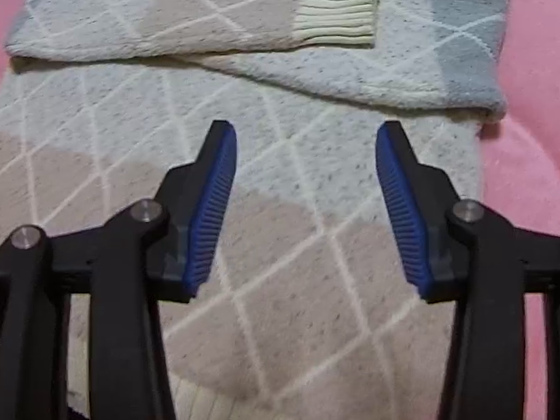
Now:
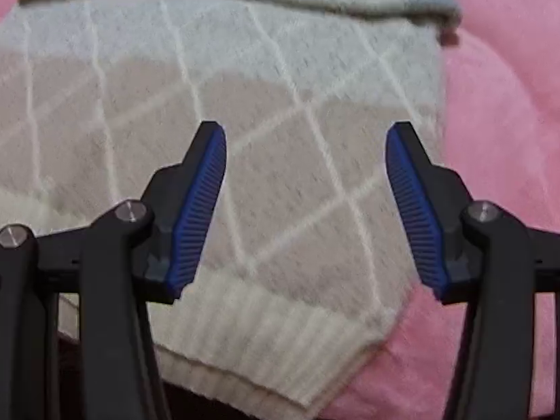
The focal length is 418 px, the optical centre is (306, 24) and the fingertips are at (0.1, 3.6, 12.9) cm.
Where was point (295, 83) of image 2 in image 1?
[317, 204]
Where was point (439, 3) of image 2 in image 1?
[482, 99]
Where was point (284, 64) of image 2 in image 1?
[304, 178]
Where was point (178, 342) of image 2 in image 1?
out of view
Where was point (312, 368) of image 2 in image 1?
out of view
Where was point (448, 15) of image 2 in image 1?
[492, 110]
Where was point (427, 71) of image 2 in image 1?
[464, 187]
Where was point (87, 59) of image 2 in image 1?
[86, 153]
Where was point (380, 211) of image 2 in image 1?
[403, 349]
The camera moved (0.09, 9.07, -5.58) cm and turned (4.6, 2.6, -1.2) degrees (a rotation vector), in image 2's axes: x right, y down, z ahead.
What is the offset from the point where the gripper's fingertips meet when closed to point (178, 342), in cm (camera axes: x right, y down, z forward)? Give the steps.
Match in image 1: out of view, so can't triangulate
Estimated depth: about 17.6 cm
Right of the camera: about -7.2 cm
Down from the camera: about 17.9 cm
Offset = (right, down, depth) - fingertips = (-7.2, 17.9, 17.6) - (0.1, 3.6, 12.9) = (-7.3, 14.3, 4.7) cm
Would the fingertips close on that exact spot? no
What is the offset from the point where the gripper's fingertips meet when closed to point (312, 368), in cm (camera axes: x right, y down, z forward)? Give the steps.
Match in image 1: out of view, so can't triangulate
Estimated depth: about 16.5 cm
Right of the camera: about 0.3 cm
Down from the camera: about 18.3 cm
Offset = (right, down, depth) - fingertips = (0.3, 18.3, 16.5) - (0.1, 3.6, 12.9) = (0.2, 14.7, 3.6) cm
Would the fingertips close on that exact spot? no
